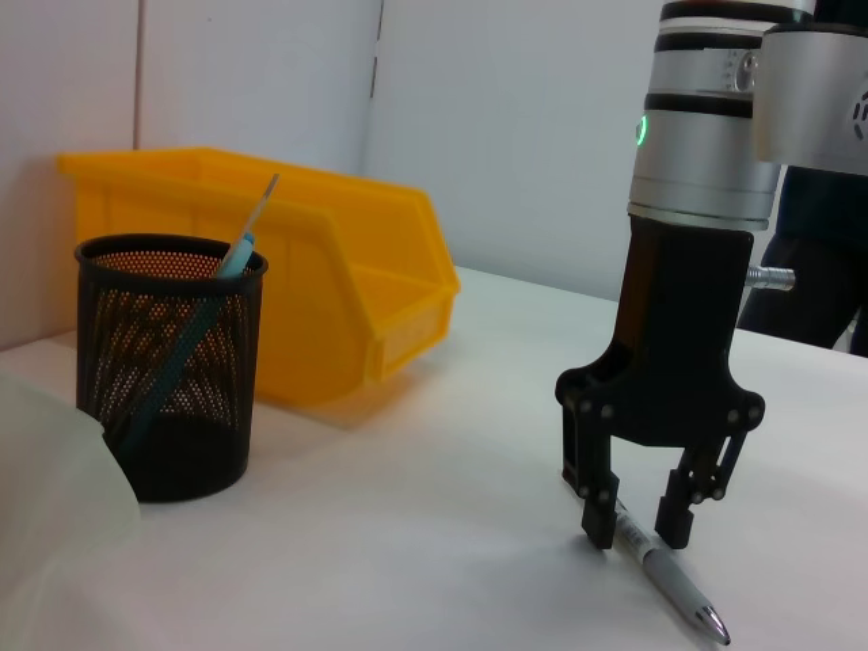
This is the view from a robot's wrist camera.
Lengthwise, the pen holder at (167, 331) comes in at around 5.1 inches.
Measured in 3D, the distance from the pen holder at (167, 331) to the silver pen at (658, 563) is 9.1 inches.
